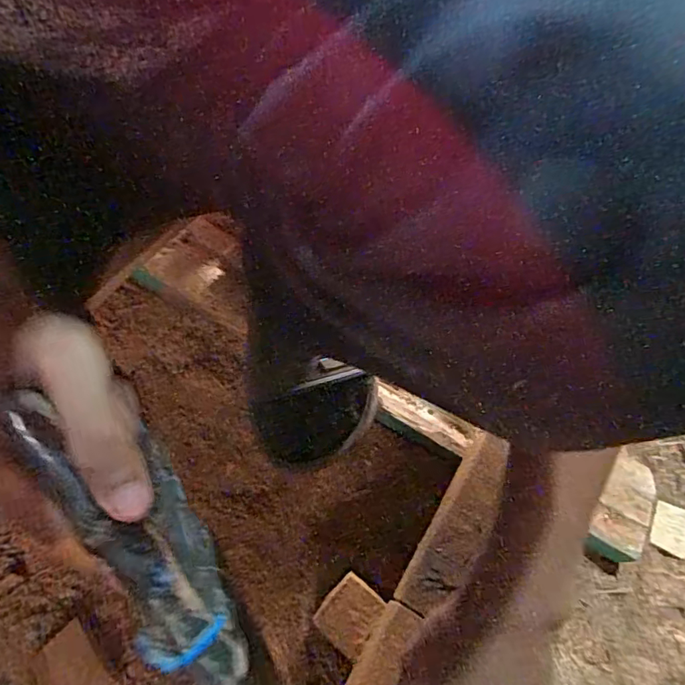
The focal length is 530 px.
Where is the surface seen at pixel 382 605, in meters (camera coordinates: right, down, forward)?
(0.030, 0.204, 0.401)

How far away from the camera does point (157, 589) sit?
19.7cm

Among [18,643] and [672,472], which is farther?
[672,472]

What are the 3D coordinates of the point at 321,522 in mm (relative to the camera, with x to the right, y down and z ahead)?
(-19, 165, 472)

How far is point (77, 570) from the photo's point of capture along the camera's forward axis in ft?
1.45

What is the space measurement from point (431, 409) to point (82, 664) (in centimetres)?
35.5

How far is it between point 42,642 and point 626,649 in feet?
1.55

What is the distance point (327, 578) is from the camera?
453 mm

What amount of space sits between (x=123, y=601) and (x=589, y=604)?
38.9 cm

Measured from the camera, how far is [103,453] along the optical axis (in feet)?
0.60

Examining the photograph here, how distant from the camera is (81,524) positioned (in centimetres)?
18.6

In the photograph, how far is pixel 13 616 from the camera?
1.391 ft

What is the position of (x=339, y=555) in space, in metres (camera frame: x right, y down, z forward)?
(-0.003, 0.189, 0.459)

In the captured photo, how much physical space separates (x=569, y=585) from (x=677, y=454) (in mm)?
168

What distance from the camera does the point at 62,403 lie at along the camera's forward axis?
0.18 meters

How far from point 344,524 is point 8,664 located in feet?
0.95

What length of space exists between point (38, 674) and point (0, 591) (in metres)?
0.07

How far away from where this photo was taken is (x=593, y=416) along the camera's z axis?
1.634 feet

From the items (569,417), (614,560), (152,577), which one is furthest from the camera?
(569,417)

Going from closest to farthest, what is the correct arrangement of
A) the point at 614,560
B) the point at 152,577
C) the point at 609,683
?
the point at 152,577 < the point at 609,683 < the point at 614,560

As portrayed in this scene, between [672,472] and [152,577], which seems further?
[672,472]

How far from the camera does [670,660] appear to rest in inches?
16.58
